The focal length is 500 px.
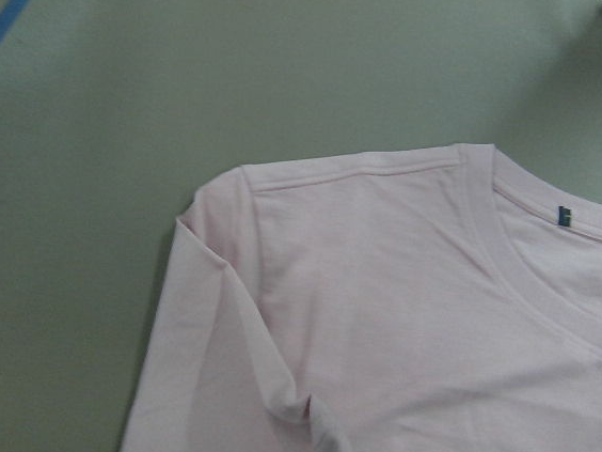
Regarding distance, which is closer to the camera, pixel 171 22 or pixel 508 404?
pixel 508 404

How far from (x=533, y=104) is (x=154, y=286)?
0.26 meters

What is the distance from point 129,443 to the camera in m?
0.22

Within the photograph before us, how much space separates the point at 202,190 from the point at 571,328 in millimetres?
213

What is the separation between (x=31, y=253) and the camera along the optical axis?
236mm

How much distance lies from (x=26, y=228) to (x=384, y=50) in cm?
22.9

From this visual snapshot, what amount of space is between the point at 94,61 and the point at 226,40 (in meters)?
0.08

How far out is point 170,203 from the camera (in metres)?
0.26

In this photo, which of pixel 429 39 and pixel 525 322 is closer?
pixel 525 322

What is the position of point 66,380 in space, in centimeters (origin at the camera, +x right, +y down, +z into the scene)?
(-10.3, 6.8, 22.0)

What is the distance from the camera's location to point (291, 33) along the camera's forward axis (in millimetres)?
307

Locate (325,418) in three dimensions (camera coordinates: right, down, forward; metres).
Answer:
(0.010, 0.076, 0.197)

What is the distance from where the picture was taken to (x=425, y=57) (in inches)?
12.54

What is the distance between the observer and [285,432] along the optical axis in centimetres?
22.2

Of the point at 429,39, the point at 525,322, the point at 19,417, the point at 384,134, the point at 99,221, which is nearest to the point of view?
the point at 19,417

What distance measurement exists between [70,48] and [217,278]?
155 mm

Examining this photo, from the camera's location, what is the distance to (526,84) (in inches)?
12.80

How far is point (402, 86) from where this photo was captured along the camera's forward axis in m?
0.31

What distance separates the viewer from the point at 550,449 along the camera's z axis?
0.24m

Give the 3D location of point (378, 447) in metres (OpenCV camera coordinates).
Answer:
(0.036, 0.103, 0.232)

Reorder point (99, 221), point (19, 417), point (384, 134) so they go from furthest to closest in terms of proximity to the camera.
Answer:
point (384, 134) → point (99, 221) → point (19, 417)

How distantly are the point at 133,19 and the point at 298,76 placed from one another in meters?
0.10

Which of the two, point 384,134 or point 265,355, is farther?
point 384,134
